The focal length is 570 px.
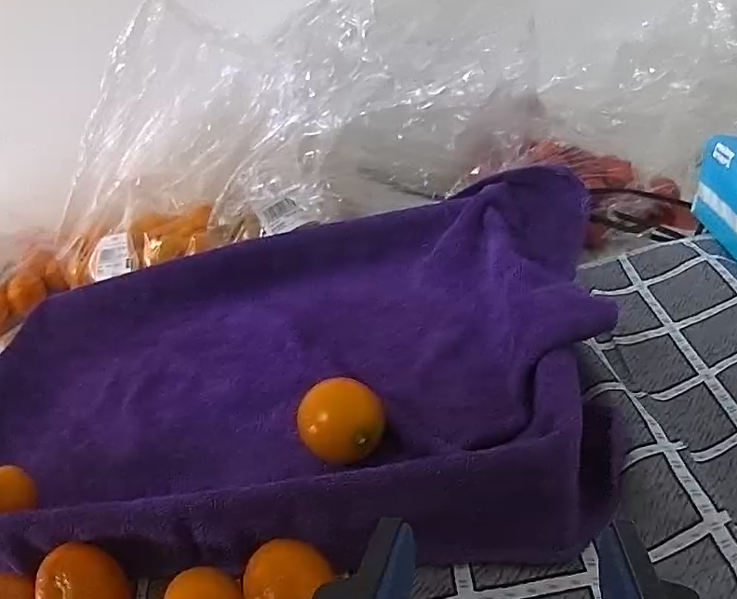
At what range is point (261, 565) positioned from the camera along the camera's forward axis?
164 millimetres

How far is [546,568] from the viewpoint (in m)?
0.160

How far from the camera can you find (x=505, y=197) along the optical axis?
1.079 ft

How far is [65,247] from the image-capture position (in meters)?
0.460

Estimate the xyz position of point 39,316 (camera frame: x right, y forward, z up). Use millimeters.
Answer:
(-236, 360, -2)

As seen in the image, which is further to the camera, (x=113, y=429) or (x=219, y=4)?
(x=219, y=4)

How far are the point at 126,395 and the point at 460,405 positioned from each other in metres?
0.190

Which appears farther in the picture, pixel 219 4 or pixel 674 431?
pixel 219 4

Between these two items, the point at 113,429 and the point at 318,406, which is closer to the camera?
the point at 318,406

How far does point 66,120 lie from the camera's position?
48.8cm

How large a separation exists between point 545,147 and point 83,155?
363 millimetres

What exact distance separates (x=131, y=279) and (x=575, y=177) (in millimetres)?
288

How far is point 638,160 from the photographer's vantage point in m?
0.362

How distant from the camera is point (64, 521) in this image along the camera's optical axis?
18.8cm

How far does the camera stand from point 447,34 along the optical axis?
28.7cm

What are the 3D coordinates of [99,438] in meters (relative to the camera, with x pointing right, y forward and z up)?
(-0.147, 0.276, -0.066)

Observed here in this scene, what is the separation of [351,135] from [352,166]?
0.80 inches

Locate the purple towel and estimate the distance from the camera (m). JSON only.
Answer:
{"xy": [271, 352], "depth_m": 0.300}
